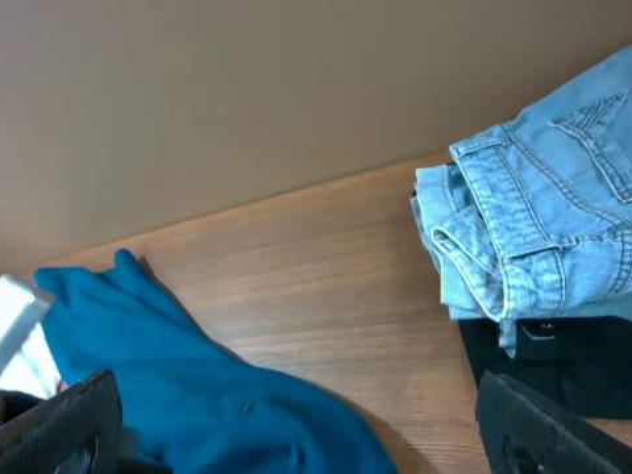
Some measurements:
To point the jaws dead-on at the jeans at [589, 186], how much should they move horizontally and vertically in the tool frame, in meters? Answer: It's 0.233 meters to the right and 0.037 meters down in the gripper's frame.
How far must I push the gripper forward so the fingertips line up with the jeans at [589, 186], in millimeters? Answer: Estimated 269 millimeters.
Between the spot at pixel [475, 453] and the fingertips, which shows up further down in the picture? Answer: The spot at pixel [475, 453] is further down in the picture.
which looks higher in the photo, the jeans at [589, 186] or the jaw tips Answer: In the photo, the jeans at [589, 186] appears higher than the jaw tips.
